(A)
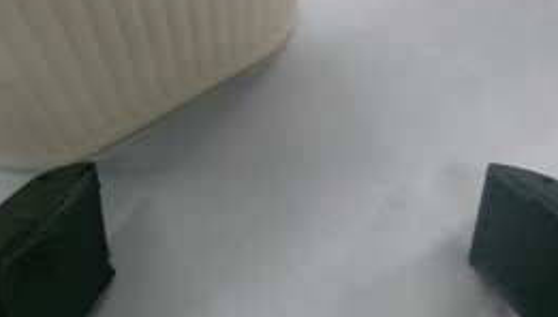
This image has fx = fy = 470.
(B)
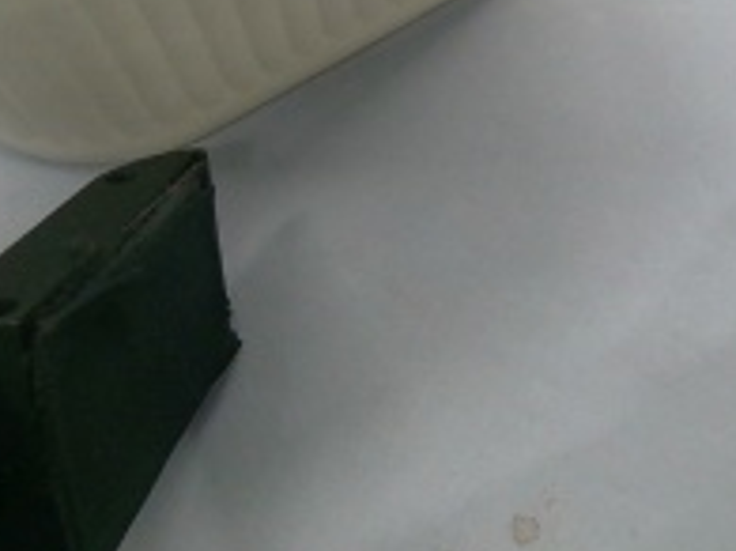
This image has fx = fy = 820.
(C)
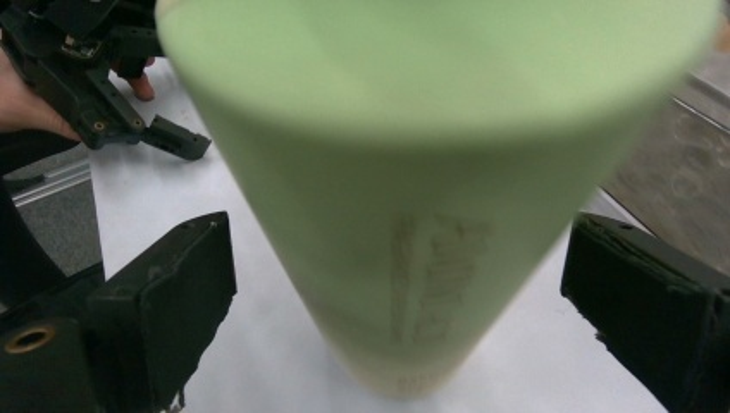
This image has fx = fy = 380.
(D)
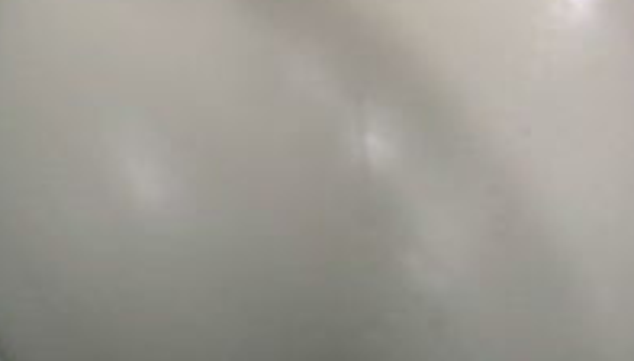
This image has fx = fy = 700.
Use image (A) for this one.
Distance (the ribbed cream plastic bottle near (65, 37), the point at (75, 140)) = 2.7 cm
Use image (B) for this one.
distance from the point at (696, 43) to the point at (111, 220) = 8.5 cm
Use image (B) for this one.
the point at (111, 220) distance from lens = 8.0 cm
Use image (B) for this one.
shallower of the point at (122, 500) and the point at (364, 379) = the point at (122, 500)
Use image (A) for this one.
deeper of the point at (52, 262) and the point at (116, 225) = the point at (116, 225)
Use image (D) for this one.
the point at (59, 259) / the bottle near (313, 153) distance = 2.3 cm
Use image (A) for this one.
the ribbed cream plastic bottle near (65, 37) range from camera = 8.5 cm
